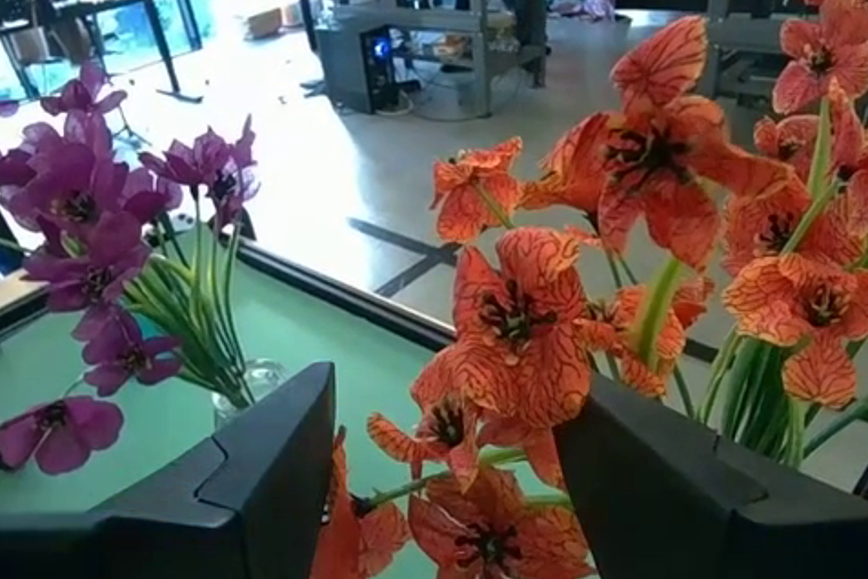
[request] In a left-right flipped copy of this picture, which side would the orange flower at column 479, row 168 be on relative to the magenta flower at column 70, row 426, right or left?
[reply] left
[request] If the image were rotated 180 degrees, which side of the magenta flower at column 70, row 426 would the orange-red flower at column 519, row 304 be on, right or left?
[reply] left
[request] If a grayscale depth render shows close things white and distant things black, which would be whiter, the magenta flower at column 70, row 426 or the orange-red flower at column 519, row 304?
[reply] the orange-red flower
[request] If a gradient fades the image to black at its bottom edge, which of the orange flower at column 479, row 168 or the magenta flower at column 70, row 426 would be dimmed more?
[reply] the magenta flower
